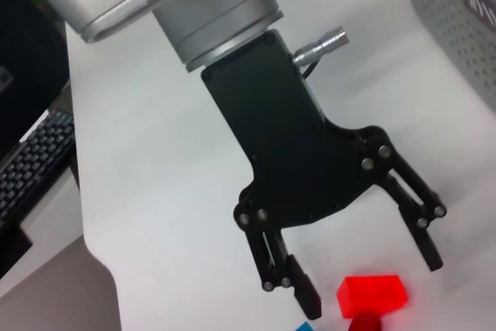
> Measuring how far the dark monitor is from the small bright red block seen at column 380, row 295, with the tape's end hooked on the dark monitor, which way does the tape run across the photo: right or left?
right
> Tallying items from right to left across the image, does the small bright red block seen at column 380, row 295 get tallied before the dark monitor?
yes
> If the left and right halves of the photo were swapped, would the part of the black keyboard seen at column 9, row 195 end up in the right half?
yes
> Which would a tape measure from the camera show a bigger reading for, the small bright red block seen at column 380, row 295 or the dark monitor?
the dark monitor
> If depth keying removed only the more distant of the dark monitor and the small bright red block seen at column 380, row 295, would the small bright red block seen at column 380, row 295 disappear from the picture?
no
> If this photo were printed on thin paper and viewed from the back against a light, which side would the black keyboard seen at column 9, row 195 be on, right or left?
right
